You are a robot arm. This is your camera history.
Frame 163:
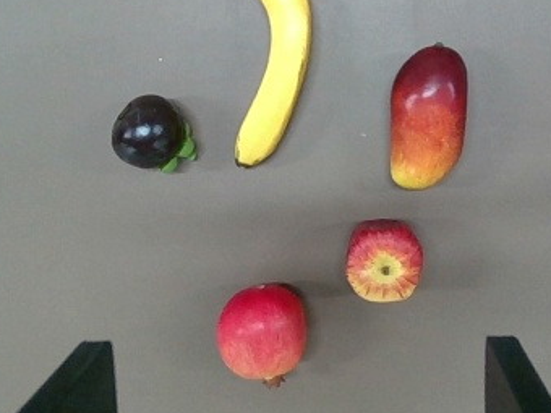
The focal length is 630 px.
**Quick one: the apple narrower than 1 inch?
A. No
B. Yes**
A.

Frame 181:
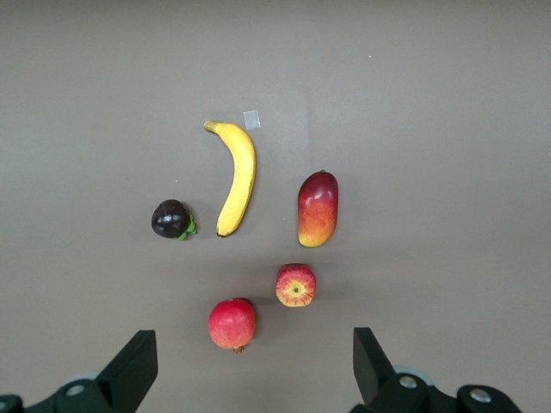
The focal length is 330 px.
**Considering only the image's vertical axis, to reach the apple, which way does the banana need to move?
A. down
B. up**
A.

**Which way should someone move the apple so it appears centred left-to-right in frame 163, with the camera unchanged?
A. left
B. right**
A.

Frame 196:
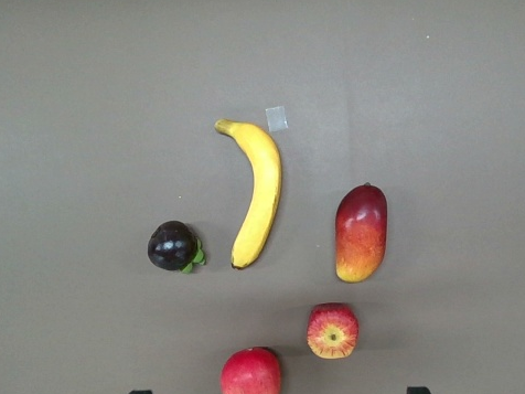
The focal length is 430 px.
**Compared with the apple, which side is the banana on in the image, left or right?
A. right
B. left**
B.

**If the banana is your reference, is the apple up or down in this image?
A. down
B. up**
A.

